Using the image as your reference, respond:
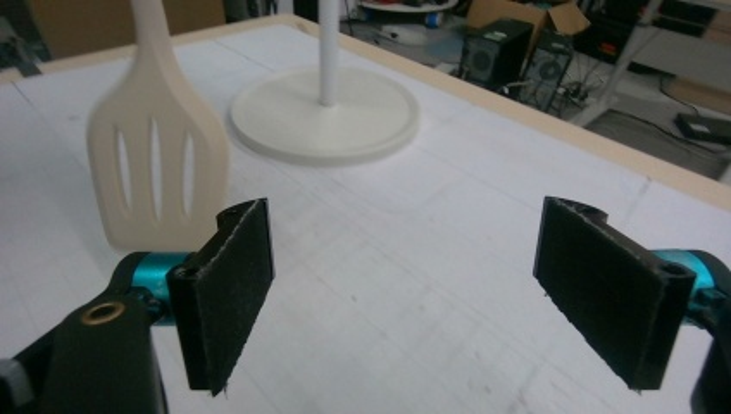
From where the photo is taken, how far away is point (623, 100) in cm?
205.5

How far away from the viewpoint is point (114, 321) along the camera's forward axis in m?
0.059

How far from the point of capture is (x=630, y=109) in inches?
77.78

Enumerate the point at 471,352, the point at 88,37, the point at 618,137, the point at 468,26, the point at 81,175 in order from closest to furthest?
the point at 471,352 < the point at 81,175 < the point at 88,37 < the point at 618,137 < the point at 468,26

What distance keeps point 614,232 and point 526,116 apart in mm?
417

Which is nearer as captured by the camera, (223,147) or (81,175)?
(223,147)

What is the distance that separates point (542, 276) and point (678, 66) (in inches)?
78.29

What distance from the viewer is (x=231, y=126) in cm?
39.0

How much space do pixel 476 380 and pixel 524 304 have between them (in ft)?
0.219

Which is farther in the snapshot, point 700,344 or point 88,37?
point 88,37

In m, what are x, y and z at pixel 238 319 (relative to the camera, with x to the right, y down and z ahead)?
(-0.027, 0.025, 0.081)

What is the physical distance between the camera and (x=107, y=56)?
0.528 metres

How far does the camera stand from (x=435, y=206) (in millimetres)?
317

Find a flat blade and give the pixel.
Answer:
(161,164)

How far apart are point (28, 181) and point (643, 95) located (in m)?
2.675

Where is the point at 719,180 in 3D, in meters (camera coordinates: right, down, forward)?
(1.326, -0.098, 1.392)

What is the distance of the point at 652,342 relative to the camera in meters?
0.067

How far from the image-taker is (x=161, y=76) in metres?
0.193
